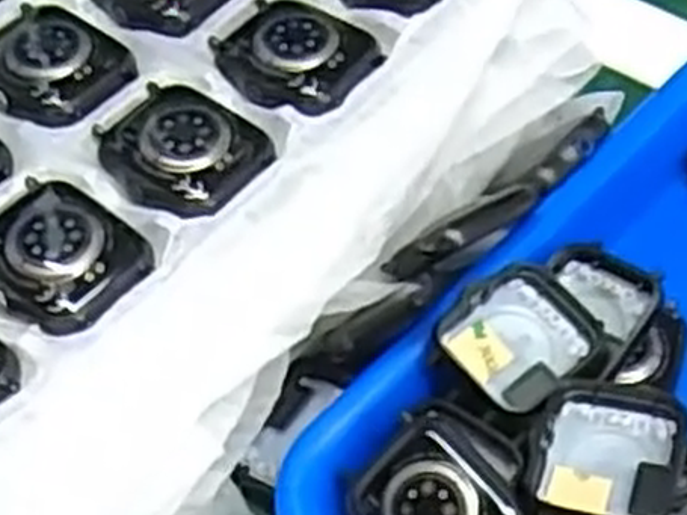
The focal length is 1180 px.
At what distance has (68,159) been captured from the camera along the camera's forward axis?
33.3 centimetres

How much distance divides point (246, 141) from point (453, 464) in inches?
4.21

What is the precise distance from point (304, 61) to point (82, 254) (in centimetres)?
9.1

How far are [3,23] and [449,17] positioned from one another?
13.5 centimetres

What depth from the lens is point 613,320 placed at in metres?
0.35

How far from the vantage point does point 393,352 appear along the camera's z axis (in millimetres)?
334

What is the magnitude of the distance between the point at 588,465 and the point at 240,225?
112 millimetres

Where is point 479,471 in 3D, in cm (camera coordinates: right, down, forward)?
(3.5, 5.6, 30.5)

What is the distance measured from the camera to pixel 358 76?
34.9 centimetres

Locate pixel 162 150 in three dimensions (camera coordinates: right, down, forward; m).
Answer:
(-0.050, -0.030, 0.332)

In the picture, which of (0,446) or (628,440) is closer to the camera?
(0,446)

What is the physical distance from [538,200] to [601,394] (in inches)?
2.80

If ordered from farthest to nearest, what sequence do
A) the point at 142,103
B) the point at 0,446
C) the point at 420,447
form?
1. the point at 142,103
2. the point at 420,447
3. the point at 0,446

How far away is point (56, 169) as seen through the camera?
33.0 cm

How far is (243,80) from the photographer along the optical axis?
351 millimetres

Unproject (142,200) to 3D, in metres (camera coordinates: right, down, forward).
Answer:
(-0.055, -0.015, 0.326)

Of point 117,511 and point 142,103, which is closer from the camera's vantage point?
point 117,511

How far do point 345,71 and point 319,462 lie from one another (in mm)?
115

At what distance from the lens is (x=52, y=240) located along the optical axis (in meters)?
0.31

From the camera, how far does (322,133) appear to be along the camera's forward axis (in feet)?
1.10

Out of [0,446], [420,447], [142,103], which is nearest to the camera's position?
[0,446]

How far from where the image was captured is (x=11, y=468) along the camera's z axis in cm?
28.0

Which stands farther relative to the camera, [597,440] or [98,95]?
[98,95]
